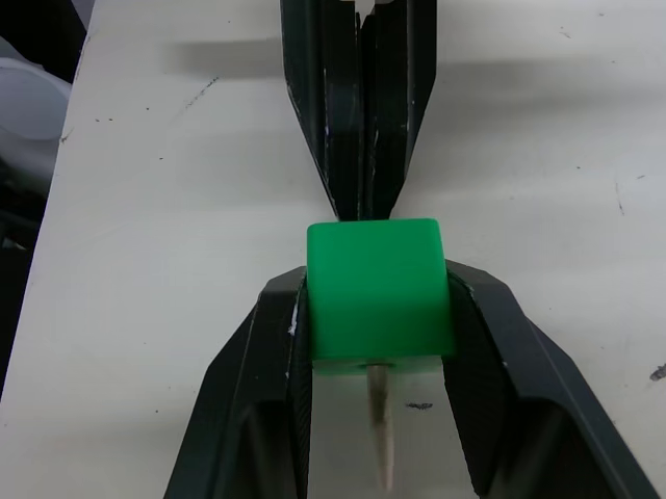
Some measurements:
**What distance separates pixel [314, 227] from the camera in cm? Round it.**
From the viewpoint of this photo, pixel [314, 227] is 8 centimetres away.

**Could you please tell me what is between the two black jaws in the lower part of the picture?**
A green block

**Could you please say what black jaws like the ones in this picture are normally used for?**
Gripping and holding objects

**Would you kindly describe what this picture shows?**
A green block with a thin, light-coloured stick below it sits between black gripper jaws, with another pair of black fingers touching it from above, over a marked white surface.

